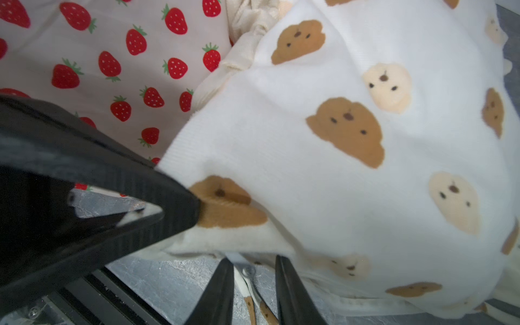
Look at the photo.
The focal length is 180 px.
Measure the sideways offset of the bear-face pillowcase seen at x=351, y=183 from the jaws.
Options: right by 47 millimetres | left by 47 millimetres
right by 47 millimetres

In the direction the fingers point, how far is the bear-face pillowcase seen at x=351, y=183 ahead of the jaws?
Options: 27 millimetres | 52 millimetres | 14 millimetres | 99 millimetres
14 millimetres

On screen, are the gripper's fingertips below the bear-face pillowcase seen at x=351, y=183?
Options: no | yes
yes

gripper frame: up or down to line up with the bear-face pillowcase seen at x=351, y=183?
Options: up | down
up

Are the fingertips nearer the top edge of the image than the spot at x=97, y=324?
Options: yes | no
yes

